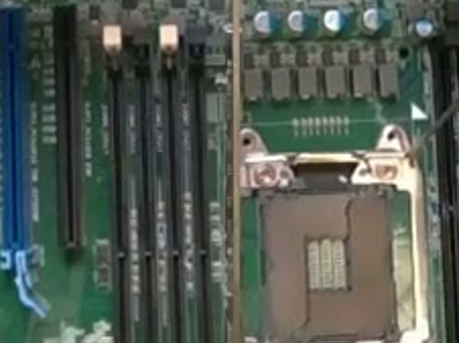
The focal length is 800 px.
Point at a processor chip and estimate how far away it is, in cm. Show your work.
Pixel: (330, 270)
Edge pixels: (325, 194), (332, 342)
Size in pixels = √((332 − 325)² + (342 − 194)²) = 148 px
Real size ≈ 5.6 cm
Depth = focal length × real size / size in pixels = 800 × 5.6 / 148 = 30.3 cm
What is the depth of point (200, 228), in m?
0.304
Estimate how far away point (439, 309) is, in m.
0.306
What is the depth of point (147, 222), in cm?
30.3
